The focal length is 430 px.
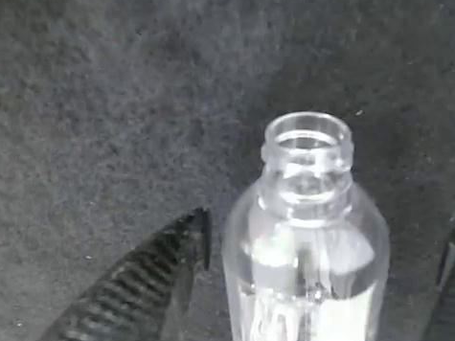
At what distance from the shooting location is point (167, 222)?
0.144 meters

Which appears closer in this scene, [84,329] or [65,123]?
[84,329]

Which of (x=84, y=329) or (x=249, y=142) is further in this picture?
(x=249, y=142)

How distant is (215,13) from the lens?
4.05 inches

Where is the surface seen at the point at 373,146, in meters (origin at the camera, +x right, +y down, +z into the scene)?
(0.039, -0.006, 0.115)

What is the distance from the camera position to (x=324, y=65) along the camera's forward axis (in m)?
0.105

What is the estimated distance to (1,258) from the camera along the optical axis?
6.65 inches

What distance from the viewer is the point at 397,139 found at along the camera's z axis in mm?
113

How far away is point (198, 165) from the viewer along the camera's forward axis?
12.8cm

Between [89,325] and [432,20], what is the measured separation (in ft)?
0.322

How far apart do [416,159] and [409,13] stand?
0.039 m

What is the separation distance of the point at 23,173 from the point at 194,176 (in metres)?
0.056

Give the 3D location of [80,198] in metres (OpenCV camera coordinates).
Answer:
(-0.048, 0.009, 0.144)

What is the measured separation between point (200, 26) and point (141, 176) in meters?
0.051

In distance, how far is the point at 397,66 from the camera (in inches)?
4.03

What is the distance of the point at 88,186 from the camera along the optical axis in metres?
0.140

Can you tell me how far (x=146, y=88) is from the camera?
0.117 metres

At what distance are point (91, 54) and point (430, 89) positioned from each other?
86 millimetres

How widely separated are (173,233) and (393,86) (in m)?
0.067

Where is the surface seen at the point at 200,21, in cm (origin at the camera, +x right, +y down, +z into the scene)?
(-0.6, -3.6, 10.5)
